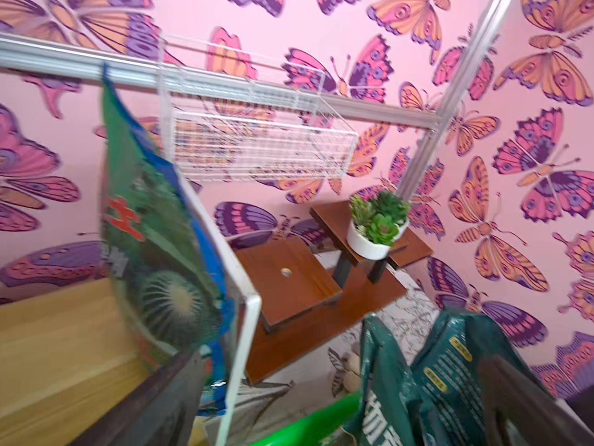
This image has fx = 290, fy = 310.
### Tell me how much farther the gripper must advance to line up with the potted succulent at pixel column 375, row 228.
Approx. 33.9 cm

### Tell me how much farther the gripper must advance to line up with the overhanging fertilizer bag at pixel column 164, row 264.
Approx. 9.9 cm

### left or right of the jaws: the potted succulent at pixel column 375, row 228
Right

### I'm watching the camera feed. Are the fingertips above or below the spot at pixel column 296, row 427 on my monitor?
Above

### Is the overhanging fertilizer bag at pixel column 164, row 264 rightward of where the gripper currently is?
No

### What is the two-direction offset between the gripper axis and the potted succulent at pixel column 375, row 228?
Right by 5.5 cm / down by 15.4 cm

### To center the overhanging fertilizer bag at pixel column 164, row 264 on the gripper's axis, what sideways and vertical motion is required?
Left by 12.0 cm / down by 3.6 cm

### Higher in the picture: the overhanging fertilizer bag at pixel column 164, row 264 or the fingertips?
The overhanging fertilizer bag at pixel column 164, row 264

